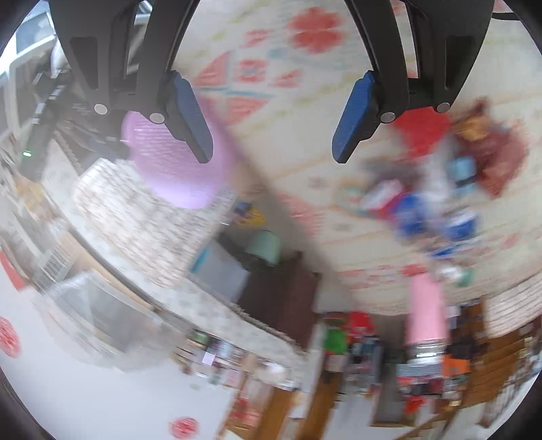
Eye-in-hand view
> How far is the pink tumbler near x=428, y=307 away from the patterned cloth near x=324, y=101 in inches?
14.8
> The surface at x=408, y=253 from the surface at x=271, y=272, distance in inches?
51.4
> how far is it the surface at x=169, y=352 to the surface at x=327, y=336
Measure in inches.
92.4
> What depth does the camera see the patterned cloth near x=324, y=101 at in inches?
7.6
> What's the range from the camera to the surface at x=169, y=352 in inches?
30.6
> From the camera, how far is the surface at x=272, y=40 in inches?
6.2
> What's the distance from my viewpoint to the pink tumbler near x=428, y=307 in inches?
10.7
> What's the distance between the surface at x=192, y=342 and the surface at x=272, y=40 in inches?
47.8
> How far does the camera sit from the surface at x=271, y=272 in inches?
60.4
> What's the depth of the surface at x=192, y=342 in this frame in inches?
35.6
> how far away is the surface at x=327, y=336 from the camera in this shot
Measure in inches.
97.2
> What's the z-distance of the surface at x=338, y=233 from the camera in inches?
12.8
